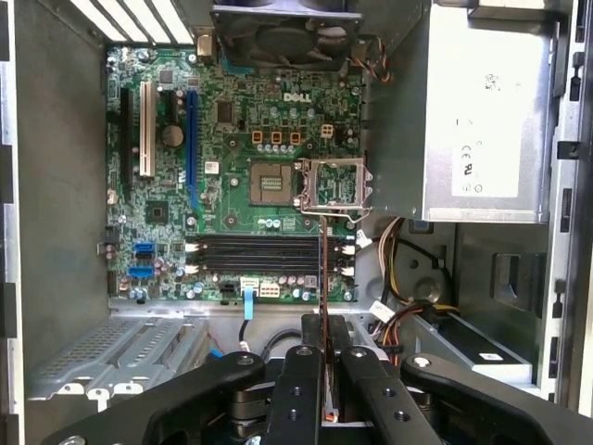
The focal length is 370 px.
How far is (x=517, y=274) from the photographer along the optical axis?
0.767ft

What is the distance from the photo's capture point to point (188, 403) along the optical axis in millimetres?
90

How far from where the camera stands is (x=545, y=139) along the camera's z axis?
225 millimetres

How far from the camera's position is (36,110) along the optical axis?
0.828 feet

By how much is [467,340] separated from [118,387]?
245 millimetres

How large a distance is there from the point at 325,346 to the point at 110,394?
16.2 cm

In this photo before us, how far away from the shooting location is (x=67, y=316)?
0.963 feet

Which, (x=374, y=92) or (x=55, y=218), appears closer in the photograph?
(x=55, y=218)

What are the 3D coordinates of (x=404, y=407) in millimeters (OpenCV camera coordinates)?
(24, 41, 82)

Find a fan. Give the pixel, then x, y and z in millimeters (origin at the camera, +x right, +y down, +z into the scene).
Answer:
[282, 32], at (-10, -128, 240)

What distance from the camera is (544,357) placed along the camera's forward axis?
0.745 ft

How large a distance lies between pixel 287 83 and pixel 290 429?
1.087 feet

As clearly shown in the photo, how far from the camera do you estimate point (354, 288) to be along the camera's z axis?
38.0cm

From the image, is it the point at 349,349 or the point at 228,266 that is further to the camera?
the point at 228,266

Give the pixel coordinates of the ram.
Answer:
(321,269)

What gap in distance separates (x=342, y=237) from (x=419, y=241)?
87mm

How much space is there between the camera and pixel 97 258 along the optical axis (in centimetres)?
34.1

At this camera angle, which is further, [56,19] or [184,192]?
[184,192]

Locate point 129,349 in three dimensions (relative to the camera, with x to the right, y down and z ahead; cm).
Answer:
(-13.3, 9.8, 28.8)

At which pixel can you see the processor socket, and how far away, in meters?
(334,182), 0.362 meters
